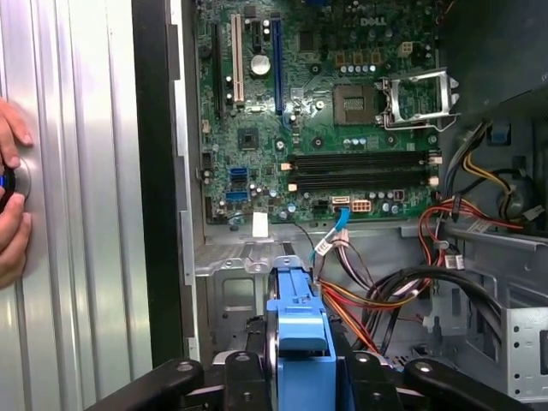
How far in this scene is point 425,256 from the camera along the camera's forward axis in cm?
34.0

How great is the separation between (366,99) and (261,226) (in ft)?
0.56

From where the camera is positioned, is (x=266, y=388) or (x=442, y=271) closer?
(x=266, y=388)

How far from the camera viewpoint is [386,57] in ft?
1.12

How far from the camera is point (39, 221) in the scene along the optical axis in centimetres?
36.3

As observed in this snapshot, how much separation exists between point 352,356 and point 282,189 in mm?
246

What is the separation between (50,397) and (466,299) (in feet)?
1.47

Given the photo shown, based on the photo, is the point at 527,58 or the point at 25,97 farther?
the point at 25,97

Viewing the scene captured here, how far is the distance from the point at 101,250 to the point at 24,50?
0.23m

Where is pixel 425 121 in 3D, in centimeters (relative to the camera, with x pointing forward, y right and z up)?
(33.3, 15.0, 8.8)

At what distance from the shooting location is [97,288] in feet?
1.20

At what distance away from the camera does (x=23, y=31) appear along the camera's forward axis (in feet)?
1.17

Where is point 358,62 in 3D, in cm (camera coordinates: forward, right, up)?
(33.8, 8.5, 14.8)

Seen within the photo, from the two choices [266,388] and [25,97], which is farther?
[25,97]

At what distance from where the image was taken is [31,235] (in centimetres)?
36.3

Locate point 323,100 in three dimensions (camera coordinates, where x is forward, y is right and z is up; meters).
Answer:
(0.345, 0.050, 0.111)

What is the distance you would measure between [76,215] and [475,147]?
1.372 ft

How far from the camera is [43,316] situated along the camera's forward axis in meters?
0.37

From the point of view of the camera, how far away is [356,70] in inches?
13.25

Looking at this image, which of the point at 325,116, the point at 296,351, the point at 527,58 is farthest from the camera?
the point at 325,116

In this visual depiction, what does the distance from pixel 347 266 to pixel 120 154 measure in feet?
0.87

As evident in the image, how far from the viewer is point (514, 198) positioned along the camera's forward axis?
355 mm

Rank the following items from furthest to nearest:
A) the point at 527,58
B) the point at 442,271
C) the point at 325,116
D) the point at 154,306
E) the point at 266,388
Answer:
the point at 325,116 → the point at 442,271 → the point at 527,58 → the point at 154,306 → the point at 266,388
